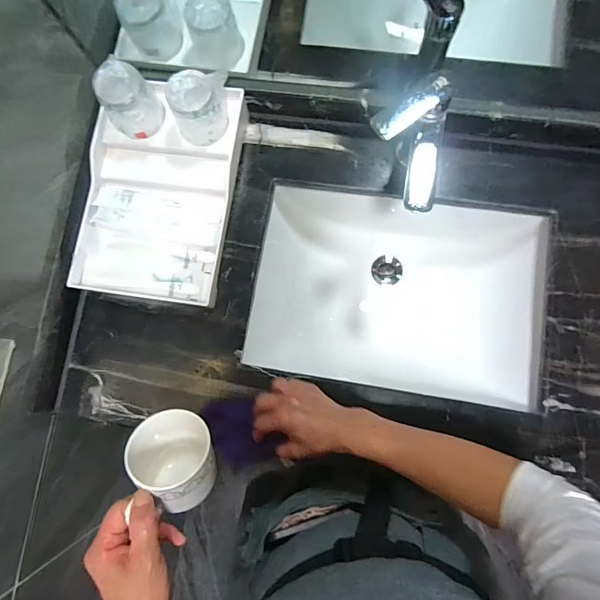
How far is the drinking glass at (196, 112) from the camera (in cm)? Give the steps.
Edge pixels: (195, 69), (195, 145)
Physical span ≈ 10.8 cm
Span in the image = 145 − 69 = 76 px
Focal length ≈ 380 px
Depth = focal length × physical span ÷ span in the image = 380 × 10.8 ÷ 76 = 54.0 cm
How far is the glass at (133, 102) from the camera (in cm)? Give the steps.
Edge pixels: (101, 64), (157, 132)
Physical span ≈ 13.0 cm
Span in the image = √((157 − 101)² + (132 − 64)²) = 88 px
Depth = focal length × physical span ÷ span in the image = 380 × 13.0 ÷ 88 = 56.1 cm
